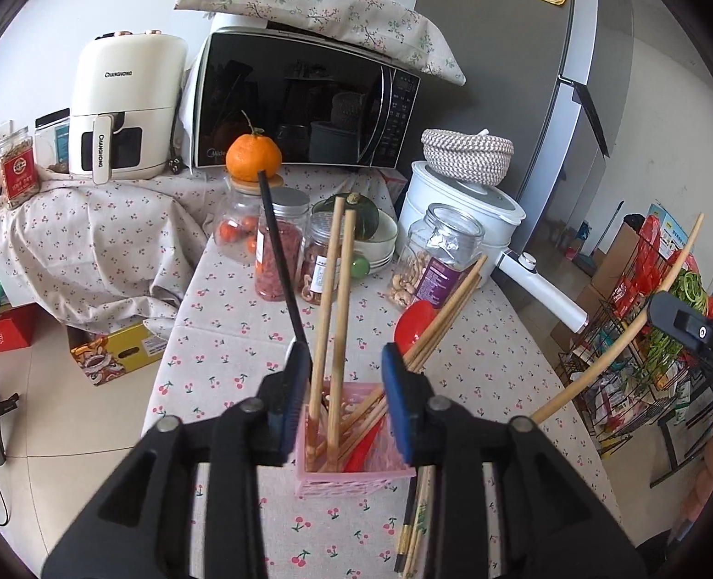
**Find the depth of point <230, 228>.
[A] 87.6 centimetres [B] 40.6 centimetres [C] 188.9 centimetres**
B

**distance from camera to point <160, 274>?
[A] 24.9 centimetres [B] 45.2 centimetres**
B

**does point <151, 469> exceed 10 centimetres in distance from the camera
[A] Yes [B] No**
B

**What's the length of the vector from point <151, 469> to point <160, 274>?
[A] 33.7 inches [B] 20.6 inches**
B

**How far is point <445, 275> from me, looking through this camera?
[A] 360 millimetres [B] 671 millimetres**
A

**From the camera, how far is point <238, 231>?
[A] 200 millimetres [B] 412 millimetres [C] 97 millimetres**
B

